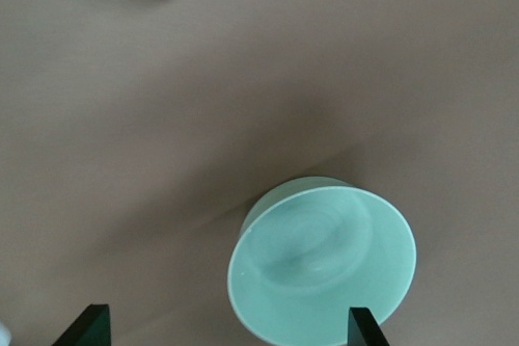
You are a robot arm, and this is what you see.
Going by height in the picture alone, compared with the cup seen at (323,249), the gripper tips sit lower.
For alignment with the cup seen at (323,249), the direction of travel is right.
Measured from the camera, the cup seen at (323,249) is 29.5 cm away.
